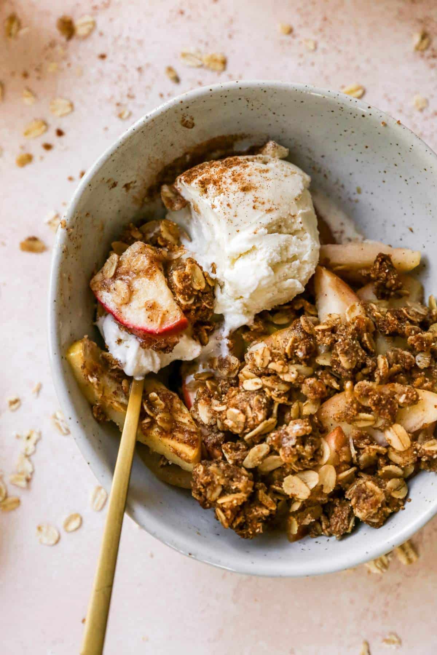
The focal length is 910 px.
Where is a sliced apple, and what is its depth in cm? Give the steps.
Position in the image: (117, 404)
Edge pixels: (68, 350), (199, 456)
Size in pixels = √((199 − 68)² + (456 − 350)²) = 169 px
Physical size ≈ 5.4 cm
Depth = focal length × physical size ÷ size in pixels = 910 × 5.4 ÷ 169 = 29.1 cm
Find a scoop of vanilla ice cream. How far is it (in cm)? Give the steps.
Position in the image: (250, 230)
Edge pixels: (236, 157), (264, 308)
Size in pixels = √((264 − 236)² + (308 − 157)²) = 154 px
Physical size ≈ 5.1 cm
Depth = focal length × physical size ÷ size in pixels = 910 × 5.1 ÷ 154 = 30.1 cm
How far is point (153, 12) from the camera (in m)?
0.347
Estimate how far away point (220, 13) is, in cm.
34.7
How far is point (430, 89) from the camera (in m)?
0.341
